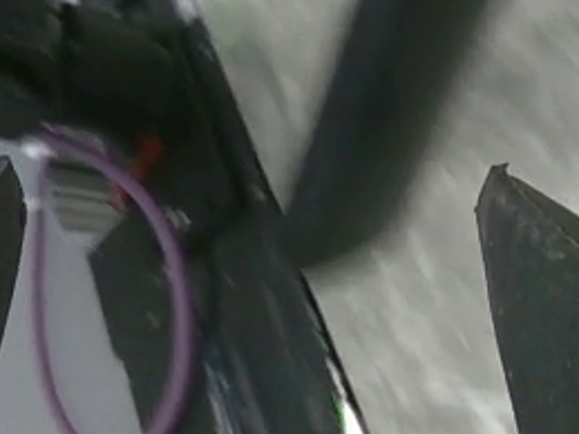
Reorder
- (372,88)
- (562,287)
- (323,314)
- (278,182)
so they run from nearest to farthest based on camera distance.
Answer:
(562,287) < (372,88) < (323,314) < (278,182)

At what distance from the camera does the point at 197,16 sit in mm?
459

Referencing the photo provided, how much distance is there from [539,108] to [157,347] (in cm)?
22.0

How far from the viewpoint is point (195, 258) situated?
0.43 meters

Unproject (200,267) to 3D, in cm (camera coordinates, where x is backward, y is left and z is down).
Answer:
(-42.6, 4.3, 2.3)

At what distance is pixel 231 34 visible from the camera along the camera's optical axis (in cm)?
43.8

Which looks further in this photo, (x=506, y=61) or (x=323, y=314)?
(x=323, y=314)

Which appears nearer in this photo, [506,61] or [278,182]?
[506,61]

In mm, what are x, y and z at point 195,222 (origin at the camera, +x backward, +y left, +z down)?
(-423, 45, 2)

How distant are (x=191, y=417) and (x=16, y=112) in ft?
0.52

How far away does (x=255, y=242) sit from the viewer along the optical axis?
0.40m

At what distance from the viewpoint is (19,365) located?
20.54 inches

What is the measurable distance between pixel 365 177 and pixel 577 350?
53 millimetres

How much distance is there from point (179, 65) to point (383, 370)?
190mm

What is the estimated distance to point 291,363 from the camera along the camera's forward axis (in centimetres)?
38.0

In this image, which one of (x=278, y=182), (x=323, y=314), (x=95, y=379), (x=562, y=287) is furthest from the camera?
(x=95, y=379)

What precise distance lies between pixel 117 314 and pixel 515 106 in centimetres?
24.0

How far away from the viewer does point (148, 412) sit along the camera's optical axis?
1.421 feet

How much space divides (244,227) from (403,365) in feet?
0.34

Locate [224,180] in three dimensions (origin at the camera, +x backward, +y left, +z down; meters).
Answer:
(-0.413, 0.030, -0.018)

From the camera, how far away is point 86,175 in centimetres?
50.0

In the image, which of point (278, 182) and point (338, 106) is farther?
point (278, 182)

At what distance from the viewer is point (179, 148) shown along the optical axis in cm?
43.8
